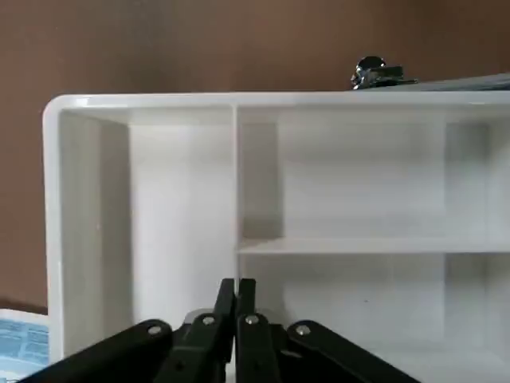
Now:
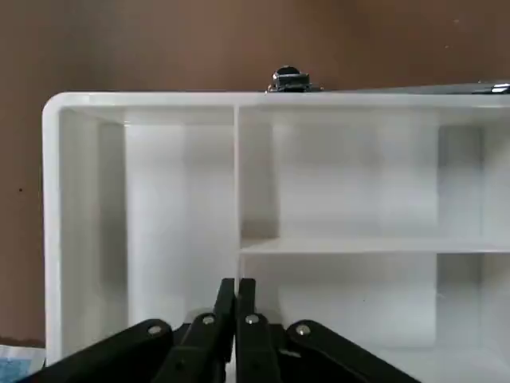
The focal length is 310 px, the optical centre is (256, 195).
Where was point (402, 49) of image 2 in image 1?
[483, 22]
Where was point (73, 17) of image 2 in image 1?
[138, 15]
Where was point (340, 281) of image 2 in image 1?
[430, 275]
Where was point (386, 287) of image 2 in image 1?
[479, 282]
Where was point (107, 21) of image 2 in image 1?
[170, 15]
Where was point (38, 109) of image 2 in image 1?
hidden
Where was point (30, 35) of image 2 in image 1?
[100, 35]
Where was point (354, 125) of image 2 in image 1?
[449, 117]
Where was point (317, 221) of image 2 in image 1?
[407, 216]
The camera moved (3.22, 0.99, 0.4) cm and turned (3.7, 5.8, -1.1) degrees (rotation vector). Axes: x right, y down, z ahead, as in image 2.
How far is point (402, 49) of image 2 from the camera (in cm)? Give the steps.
Same point in image 1: (483, 22)
Lens distortion: small
Without the rotation = (483, 22) rotated by (-3.7, -5.8, 1.1) degrees = (435, 61)
Disparity in x = 435 - 402 = 33 px
Pixels from centre = 435 - 256 = 179 px
Depth = (focal length * move right - pixels from centre * move ahead) / disparity = (310 * 3.22 - 179 * 0.4) / 33 = (998.2 - 71.6) / 33 = 926.6 / 33 = 28.1 cm
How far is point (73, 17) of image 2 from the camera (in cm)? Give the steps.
Same point in image 1: (138, 15)
Lens distortion: small
Without the rotation = (138, 15) rotated by (-3.7, -5.8, 1.1) degrees = (109, 31)
Disparity in x = 109 - 73 = 36 px
Pixels from centre = 109 - 256 = -147 px
Depth = (focal length * move right - pixels from centre * move ahead) / disparity = (310 * 3.22 - (-147) * 0.4) / 36 = (998.2 - (-58.8)) / 36 = 1057 / 36 = 29.4 cm
